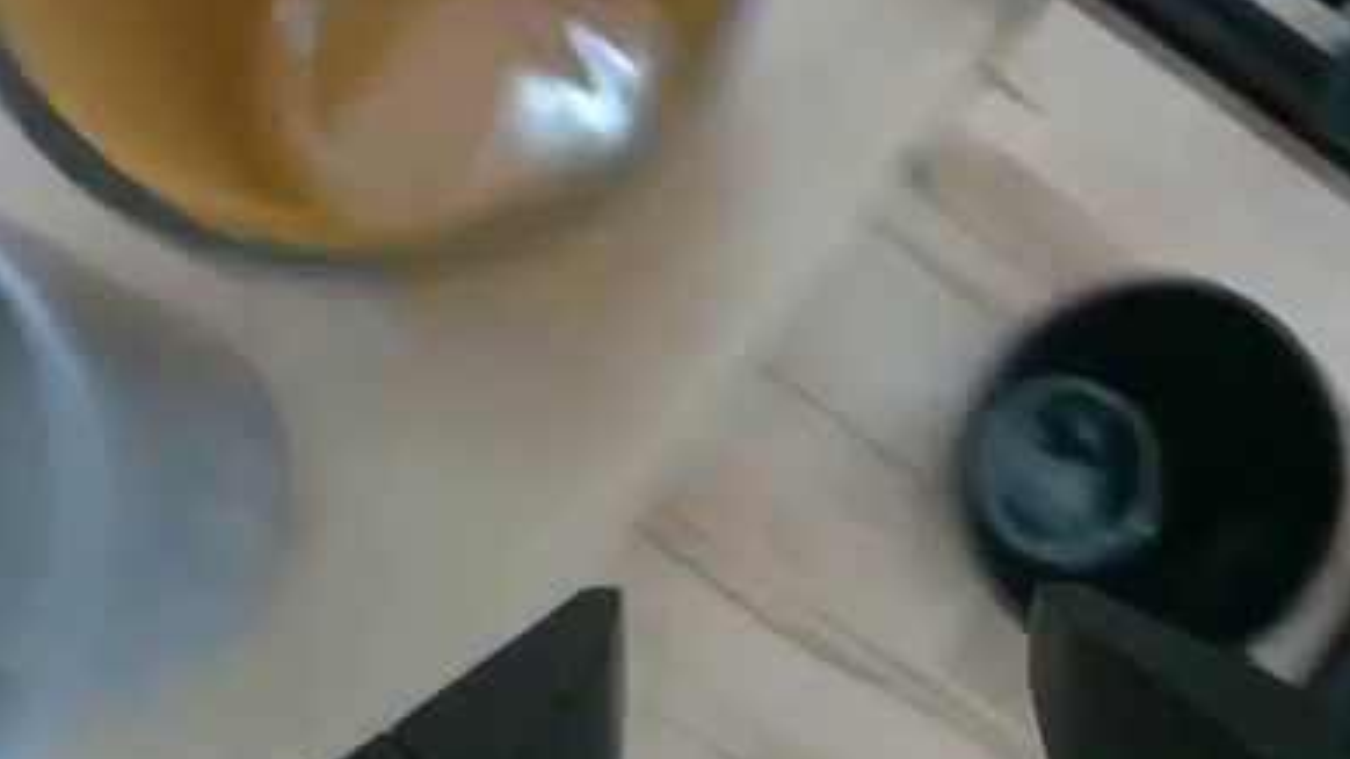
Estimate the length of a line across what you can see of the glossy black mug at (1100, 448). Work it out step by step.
Real span: about 11.8 cm
Opposite edges: (961, 430), (1344, 480)
Span in pixels = sqrt((1344 - 961)^2 + (480 - 430)^2) = 386 px
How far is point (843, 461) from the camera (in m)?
0.394
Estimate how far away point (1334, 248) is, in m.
0.399
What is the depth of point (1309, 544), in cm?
31.6
